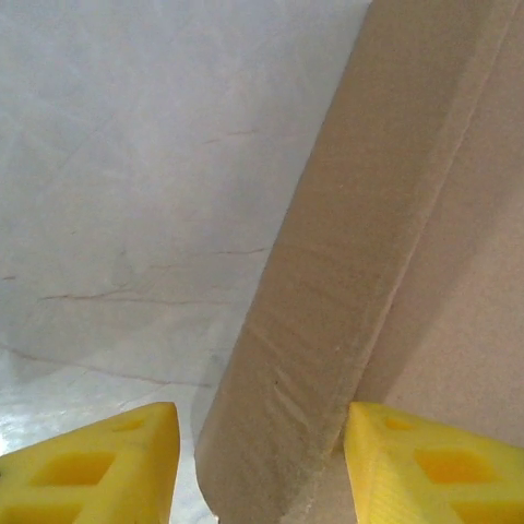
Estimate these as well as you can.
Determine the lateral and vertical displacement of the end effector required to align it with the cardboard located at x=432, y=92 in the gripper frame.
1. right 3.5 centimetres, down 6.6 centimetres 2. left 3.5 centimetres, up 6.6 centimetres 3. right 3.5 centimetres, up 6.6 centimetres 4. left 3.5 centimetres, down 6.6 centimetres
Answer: 3.
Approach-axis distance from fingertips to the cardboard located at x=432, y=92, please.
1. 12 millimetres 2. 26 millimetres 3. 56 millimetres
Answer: 2.
